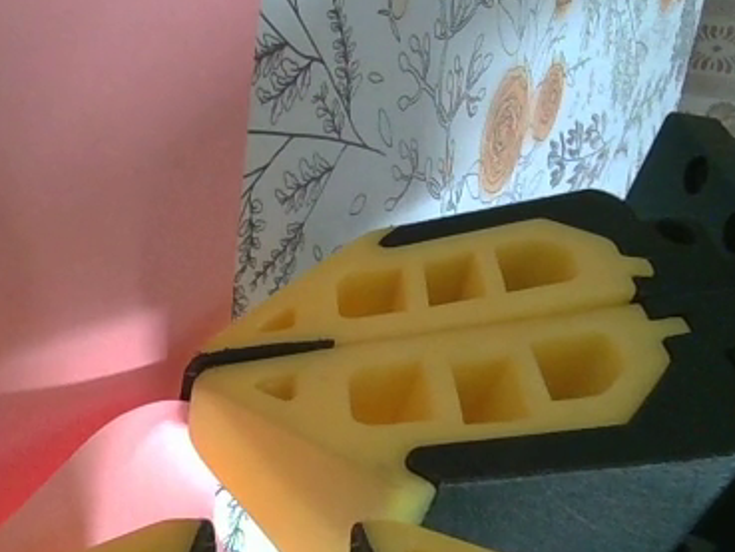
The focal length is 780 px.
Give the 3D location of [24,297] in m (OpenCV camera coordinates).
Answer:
(-0.042, 0.003, 0.092)

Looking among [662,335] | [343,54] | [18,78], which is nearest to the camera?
[18,78]

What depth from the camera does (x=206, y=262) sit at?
0.405ft

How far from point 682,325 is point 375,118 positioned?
7.9 centimetres

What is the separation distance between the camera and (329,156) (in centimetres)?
14.9

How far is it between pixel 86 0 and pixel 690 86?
570 mm

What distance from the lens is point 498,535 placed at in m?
0.10

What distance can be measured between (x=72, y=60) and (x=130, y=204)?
2.2 cm

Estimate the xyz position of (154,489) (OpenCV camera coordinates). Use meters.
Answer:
(-0.034, 0.034, 0.120)

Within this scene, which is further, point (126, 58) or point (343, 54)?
point (343, 54)

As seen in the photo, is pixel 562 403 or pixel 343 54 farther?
pixel 343 54

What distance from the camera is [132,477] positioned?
4.50 inches

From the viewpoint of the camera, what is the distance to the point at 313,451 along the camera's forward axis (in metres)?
0.10

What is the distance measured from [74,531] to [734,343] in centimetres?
8.9

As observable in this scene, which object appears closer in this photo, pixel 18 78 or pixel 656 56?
pixel 18 78

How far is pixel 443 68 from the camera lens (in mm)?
185

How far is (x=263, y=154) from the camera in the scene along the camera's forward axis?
13.0cm

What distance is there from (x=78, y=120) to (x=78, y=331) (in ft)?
0.09

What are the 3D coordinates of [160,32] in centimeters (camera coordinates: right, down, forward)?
(-2.7, -3.2, 10.0)

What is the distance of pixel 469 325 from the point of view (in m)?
0.11

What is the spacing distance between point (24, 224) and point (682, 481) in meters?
0.08

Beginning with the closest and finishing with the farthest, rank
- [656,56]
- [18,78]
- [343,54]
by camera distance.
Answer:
[18,78] < [343,54] < [656,56]

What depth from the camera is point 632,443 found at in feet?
0.30
